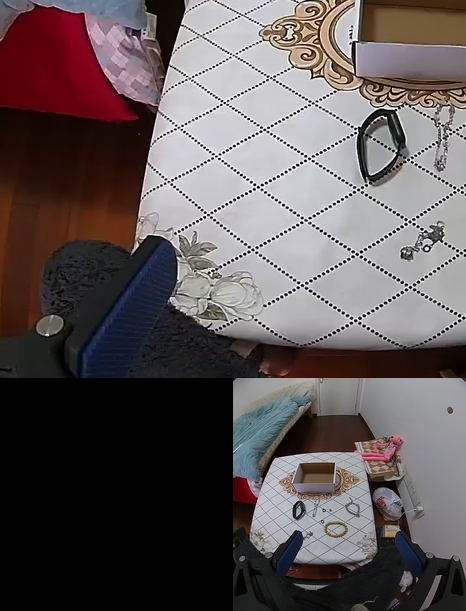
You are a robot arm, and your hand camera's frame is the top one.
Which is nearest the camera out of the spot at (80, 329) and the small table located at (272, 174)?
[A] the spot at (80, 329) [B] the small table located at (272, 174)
[A] the spot at (80, 329)
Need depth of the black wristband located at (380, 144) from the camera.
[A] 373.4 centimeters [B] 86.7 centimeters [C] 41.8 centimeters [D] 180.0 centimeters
[C] 41.8 centimeters
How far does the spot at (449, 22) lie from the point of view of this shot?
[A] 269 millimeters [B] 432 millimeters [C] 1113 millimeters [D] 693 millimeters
[B] 432 millimeters
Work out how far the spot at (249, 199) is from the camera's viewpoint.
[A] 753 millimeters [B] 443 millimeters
[B] 443 millimeters
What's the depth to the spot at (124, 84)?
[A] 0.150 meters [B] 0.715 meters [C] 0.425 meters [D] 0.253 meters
[B] 0.715 meters
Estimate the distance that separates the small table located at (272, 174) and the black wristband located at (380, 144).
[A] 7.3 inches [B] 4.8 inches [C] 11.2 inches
[B] 4.8 inches
